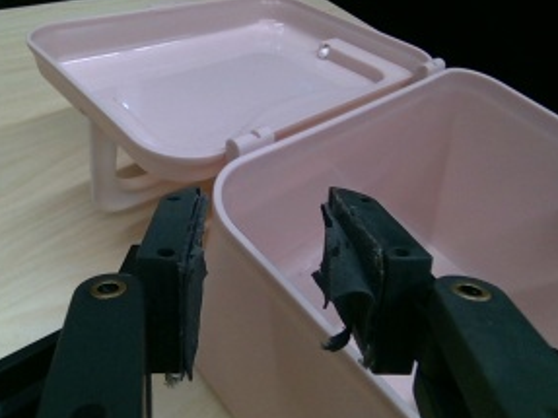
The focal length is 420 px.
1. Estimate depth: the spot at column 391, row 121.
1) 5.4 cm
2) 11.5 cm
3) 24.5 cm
3)
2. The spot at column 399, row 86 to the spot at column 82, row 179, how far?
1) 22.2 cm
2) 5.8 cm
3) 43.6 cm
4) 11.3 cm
1)
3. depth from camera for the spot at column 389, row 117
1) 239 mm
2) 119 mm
1)
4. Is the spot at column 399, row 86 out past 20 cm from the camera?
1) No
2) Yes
2)
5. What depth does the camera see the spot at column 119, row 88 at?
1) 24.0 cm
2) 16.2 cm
1)
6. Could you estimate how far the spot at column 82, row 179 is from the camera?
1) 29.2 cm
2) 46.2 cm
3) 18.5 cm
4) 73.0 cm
1)
